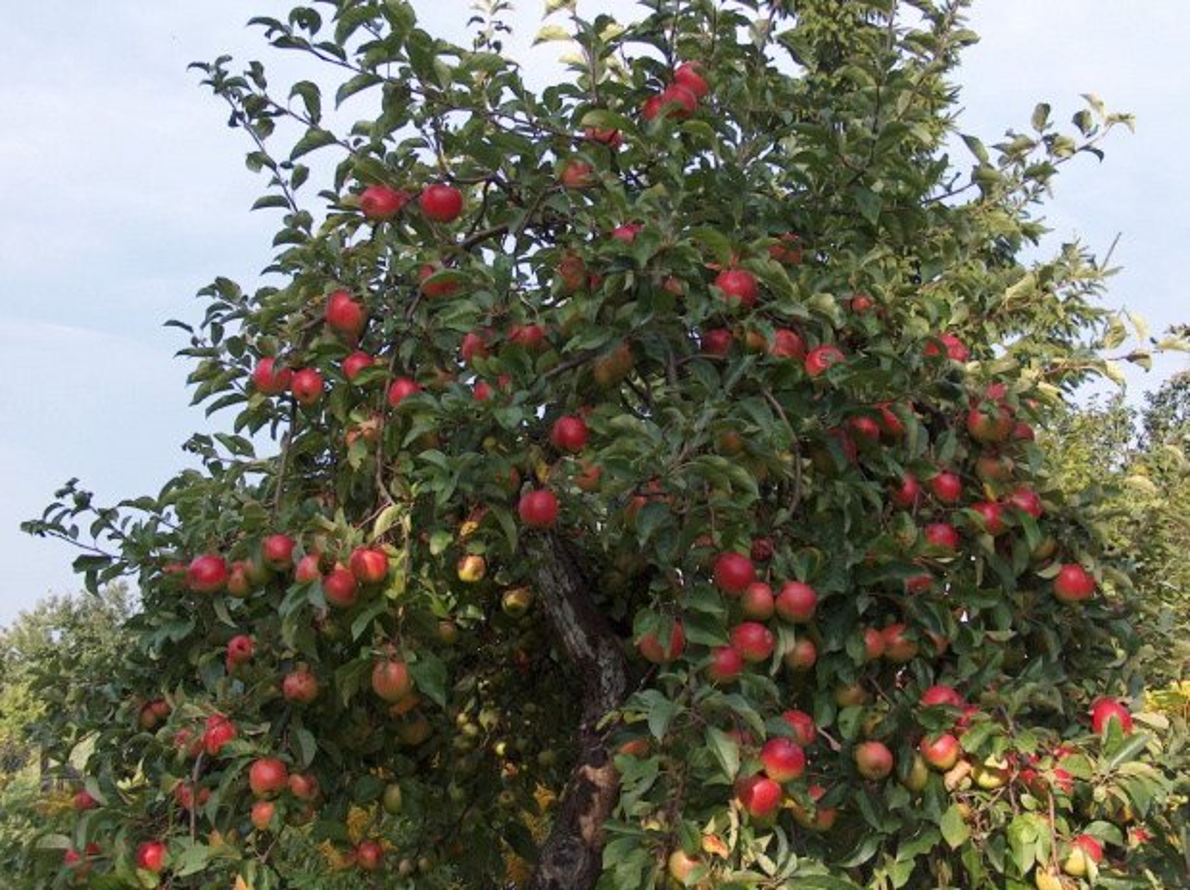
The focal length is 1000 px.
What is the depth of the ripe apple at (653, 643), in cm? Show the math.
Edges: (642, 655), (684, 633)
Real size ≈ 10.1 cm
Size in the image = sqrt((684 - 642)^2 + (655 - 633)^2) = 47 px
Depth = focal length * real size / size in the image = 1000 * 10.1 / 47 = 214.9 cm
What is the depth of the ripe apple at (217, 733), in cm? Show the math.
Edges: (215, 716), (215, 755)
Real size ≈ 9.3 cm
Size in the image = 755 - 716 = 39 px
Depth = focal length * real size / size in the image = 1000 * 9.3 / 39 = 238.5 cm
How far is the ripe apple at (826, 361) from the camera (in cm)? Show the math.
Edges: (806, 371), (841, 351)
Real size ≈ 9.2 cm
Size in the image = sqrt((841 - 806)^2 + (371 - 351)^2) = 40 px
Depth = focal length * real size / size in the image = 1000 * 9.2 / 40 = 230.0 cm
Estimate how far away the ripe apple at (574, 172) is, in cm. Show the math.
Edges: (561, 175), (591, 175)
Real size ≈ 7.9 cm
Size in the image = 591 - 561 = 30 px
Depth = focal length * real size / size in the image = 1000 * 7.9 / 30 = 263.3 cm
